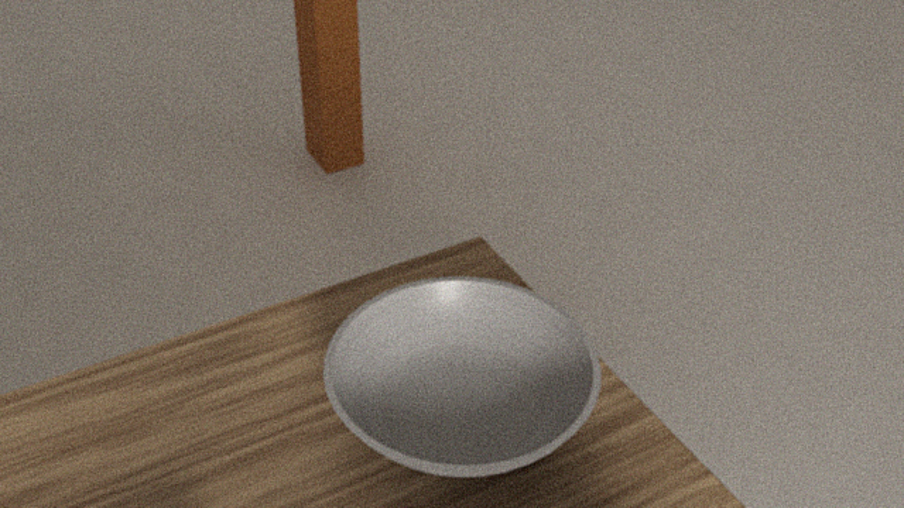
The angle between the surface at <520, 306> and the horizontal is 59°.
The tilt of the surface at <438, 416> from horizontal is 0°.
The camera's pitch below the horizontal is 38°.
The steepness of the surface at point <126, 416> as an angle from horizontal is 0°.
